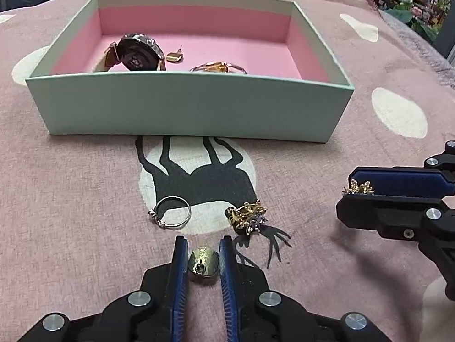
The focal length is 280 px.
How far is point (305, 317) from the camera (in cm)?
6.9
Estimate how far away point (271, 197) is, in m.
0.156
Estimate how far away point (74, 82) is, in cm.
14.3
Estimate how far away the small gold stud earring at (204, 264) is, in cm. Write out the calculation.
True span ≈ 1.6 cm
Edges: (204, 246), (204, 280)
Span in pixels = 280 − 246 = 34 px
Depth = focal length × true span ÷ span in pixels = 280 × 1.6 ÷ 34 = 13.2 cm
